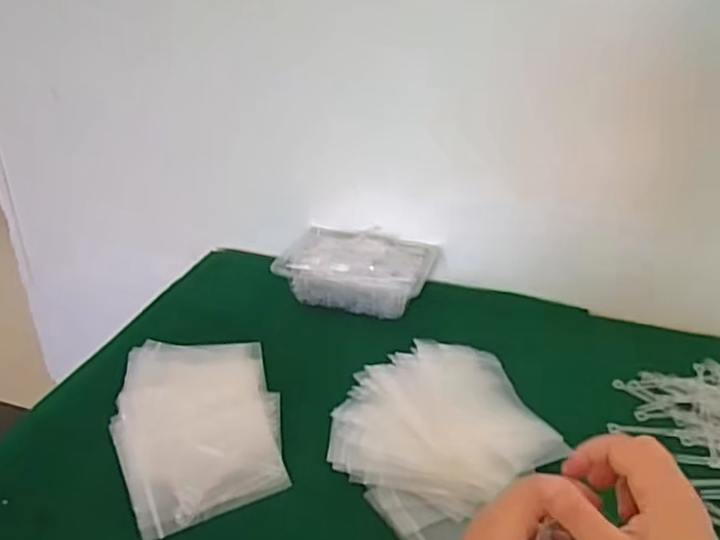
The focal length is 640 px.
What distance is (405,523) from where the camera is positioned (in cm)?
49.6

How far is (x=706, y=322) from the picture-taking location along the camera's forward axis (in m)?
0.89

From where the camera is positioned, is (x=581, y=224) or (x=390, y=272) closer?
(x=390, y=272)

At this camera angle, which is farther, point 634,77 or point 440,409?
point 634,77

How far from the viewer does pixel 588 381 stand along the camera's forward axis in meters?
0.67

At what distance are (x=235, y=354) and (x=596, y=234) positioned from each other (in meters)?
0.58

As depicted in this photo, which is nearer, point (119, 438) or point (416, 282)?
point (119, 438)

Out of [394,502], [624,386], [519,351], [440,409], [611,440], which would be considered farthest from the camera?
[519,351]

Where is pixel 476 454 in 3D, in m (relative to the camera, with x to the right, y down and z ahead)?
(0.097, 0.154, 0.539)

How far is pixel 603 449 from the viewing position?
0.38m

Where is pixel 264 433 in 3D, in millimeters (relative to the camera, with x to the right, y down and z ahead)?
(-82, 141, 555)

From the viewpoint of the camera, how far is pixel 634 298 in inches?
36.78

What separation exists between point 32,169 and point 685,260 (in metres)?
0.93

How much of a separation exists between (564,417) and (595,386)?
0.05 m

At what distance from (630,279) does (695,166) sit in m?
0.18

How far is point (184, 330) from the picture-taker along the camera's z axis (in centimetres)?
79.4

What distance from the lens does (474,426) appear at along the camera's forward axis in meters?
0.56

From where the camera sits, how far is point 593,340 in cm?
70.6

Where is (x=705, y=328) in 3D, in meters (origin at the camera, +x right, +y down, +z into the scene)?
(0.478, 0.081, 0.892)

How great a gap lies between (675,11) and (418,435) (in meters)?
0.67

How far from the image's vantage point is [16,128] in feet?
2.93

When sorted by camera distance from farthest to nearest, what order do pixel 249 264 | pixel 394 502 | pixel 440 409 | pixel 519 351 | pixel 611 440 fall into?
pixel 249 264 → pixel 519 351 → pixel 440 409 → pixel 394 502 → pixel 611 440

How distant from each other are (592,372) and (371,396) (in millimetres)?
250
